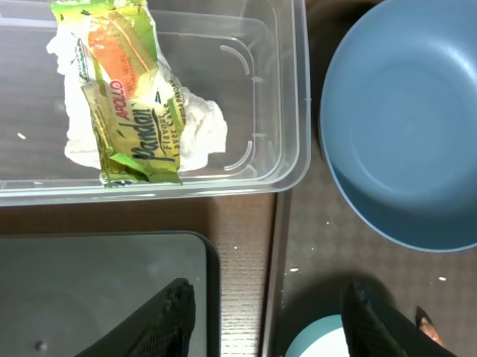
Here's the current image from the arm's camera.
<question>What planar move lines the claw up with the tub at (289, 150), no forward motion? [cm]</question>
<answer>Right by 1.3 centimetres, up by 0.8 centimetres.</answer>
